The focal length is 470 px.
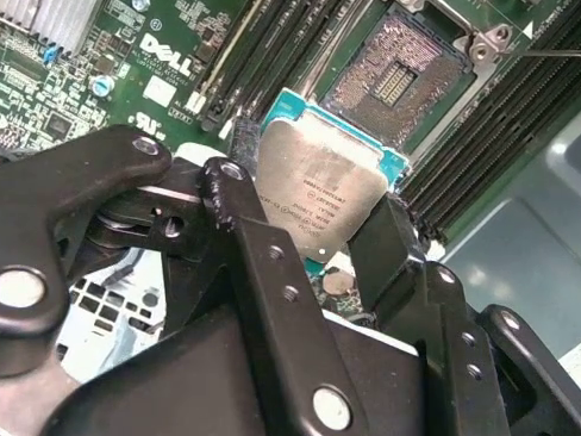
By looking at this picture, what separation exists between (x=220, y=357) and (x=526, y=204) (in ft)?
0.751

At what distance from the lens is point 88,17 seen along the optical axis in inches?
8.03

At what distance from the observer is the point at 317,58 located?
0.227 meters

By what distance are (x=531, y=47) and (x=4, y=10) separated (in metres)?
0.247

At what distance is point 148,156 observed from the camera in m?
0.099

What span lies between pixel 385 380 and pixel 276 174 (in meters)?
0.075

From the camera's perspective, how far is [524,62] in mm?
232

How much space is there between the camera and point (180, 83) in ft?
0.763

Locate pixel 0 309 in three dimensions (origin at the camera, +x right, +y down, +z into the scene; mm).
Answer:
(-35, 11, 56)

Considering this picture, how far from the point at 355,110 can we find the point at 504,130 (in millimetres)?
82

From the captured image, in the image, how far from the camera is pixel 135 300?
1.019 feet

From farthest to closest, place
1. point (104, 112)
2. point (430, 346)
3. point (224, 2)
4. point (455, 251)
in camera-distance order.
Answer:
1. point (455, 251)
2. point (104, 112)
3. point (224, 2)
4. point (430, 346)

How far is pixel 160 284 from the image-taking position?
31.4cm

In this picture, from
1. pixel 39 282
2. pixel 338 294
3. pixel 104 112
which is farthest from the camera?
pixel 338 294

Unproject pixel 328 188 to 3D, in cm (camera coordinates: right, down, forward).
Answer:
(1.1, -0.9, 14.4)

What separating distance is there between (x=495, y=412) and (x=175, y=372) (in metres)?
0.053

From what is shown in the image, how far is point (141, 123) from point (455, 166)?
170mm

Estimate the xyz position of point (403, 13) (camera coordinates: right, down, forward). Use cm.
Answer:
(5.2, -9.4, 21.4)

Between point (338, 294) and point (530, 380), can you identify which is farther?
point (338, 294)

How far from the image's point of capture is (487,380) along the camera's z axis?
86mm

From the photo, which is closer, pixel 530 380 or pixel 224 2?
pixel 530 380

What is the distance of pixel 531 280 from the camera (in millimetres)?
226

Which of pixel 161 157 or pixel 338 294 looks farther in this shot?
pixel 338 294
